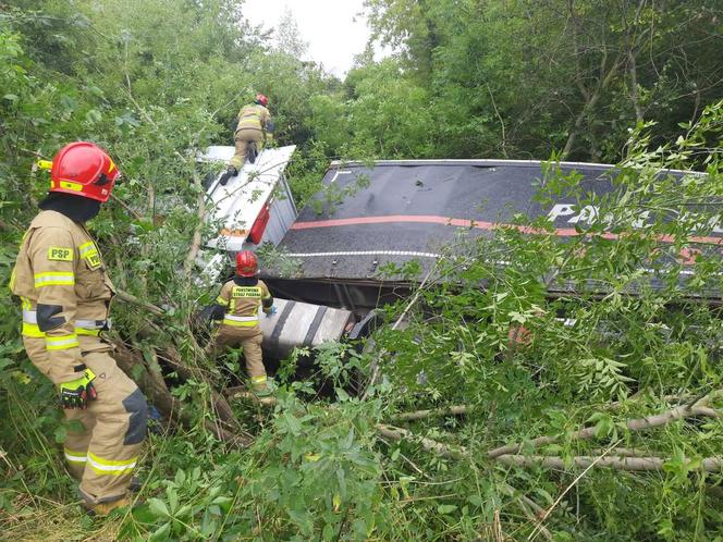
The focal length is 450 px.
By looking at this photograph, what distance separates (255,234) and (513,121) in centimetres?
475

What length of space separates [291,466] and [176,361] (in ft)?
4.91

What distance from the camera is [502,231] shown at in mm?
2410

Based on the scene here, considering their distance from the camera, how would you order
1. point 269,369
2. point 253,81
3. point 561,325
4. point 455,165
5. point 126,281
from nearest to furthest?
point 561,325
point 126,281
point 269,369
point 455,165
point 253,81

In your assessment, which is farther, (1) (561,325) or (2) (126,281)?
(2) (126,281)

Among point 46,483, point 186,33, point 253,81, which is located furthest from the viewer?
point 186,33

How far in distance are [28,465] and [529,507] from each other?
2.38 m

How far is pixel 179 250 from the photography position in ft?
9.53

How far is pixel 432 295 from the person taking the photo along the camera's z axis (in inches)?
86.2

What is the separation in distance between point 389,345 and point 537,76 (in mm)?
6027

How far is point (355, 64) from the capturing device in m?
12.5

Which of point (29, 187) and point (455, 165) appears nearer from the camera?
point (29, 187)

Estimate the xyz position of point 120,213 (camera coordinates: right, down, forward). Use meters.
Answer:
(-1.48, -0.35, 2.75)

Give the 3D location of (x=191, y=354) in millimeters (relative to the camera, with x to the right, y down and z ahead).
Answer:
(-974, 476, 2561)

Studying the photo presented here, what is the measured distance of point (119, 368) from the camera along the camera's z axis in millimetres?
2338

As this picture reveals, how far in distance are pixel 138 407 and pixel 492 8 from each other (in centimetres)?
732

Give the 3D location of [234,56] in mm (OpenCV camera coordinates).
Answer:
(-2909, -4931, 10273)

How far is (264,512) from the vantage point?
156 cm

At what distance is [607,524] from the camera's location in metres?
1.67

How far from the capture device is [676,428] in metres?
1.34

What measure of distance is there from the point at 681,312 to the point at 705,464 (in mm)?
900

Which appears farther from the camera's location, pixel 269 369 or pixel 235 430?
pixel 269 369

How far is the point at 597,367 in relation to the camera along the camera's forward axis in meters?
1.42
